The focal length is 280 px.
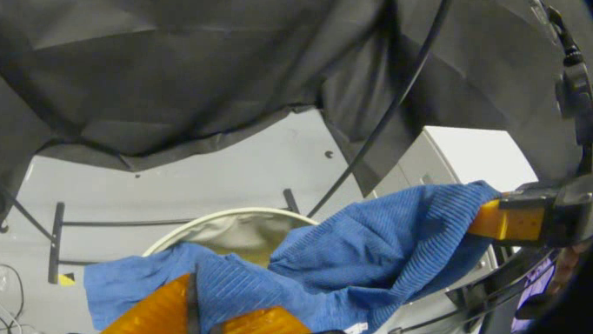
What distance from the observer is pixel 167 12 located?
0.655 m

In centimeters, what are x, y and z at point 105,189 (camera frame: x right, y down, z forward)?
(-72.3, 12.2, 88.9)

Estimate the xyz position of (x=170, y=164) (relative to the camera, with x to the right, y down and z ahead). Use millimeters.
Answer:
(-504, -3, 1040)

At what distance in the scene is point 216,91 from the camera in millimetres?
990

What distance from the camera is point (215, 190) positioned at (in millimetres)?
1036

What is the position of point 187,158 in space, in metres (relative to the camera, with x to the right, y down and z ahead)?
(-0.447, -0.034, 1.080)

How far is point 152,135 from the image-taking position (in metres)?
0.971

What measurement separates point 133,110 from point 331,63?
0.912 meters

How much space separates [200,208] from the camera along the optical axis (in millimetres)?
975

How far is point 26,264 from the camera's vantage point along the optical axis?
602mm

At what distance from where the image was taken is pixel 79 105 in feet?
2.481

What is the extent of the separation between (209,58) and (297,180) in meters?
0.650

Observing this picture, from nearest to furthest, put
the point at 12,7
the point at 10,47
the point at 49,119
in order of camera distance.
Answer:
the point at 12,7, the point at 10,47, the point at 49,119

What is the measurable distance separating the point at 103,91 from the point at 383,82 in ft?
4.023

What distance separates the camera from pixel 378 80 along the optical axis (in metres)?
1.248

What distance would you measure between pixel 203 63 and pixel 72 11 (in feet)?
1.625

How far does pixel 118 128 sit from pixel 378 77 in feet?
3.890

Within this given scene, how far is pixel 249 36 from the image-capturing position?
86.0 cm

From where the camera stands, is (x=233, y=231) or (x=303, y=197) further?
(x=303, y=197)

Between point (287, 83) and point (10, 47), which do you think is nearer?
point (10, 47)

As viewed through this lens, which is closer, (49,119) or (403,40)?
(49,119)

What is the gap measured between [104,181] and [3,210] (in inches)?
20.02

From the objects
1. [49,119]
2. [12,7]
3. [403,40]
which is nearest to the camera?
[12,7]
